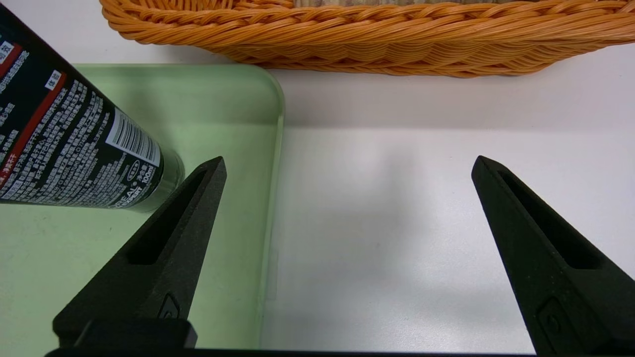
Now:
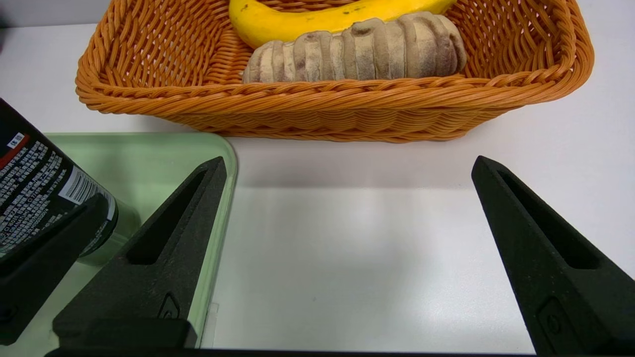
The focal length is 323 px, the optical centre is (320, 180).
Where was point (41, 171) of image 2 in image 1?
[85, 116]
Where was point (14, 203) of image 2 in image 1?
[62, 153]
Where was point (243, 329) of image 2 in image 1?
[305, 276]
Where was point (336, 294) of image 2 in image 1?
[400, 242]
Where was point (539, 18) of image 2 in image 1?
out of view
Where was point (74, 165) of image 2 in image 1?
[115, 107]
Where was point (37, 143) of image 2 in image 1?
[76, 82]
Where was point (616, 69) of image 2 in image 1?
out of view
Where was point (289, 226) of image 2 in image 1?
[345, 171]
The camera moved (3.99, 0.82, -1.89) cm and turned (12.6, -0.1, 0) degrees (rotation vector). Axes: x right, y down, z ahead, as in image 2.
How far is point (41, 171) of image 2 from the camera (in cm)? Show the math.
Same point in image 1: (85, 116)
Lens distortion: small
With the camera's turn undone = (85, 116) rotated by (-12.6, 0.1, 0) degrees = (90, 188)
Parallax in x = 90 - 41 = 49 px
Pixels from centre = 90 - 320 = -230 px
Depth = (focal length * move right - pixels from centre * move ahead) / parallax = (323 * 3.99 - (-230) * (-1.89)) / 49 = (1288.77 - 434.7) / 49 = 854.07 / 49 = 17.4 cm
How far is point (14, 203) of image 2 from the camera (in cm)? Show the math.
Same point in image 1: (62, 153)
Lens distortion: small
With the camera's turn undone = (62, 153) rotated by (-12.6, 0.1, 0) degrees = (61, 224)
Parallax in x = 61 - 14 = 47 px
Pixels from centre = 61 - 320 = -259 px
Depth = (focal length * move right - pixels from centre * move ahead) / parallax = (323 * 3.99 - (-259) * (-1.89)) / 47 = (1288.77 - 489.51) / 47 = 799.26 / 47 = 17.0 cm
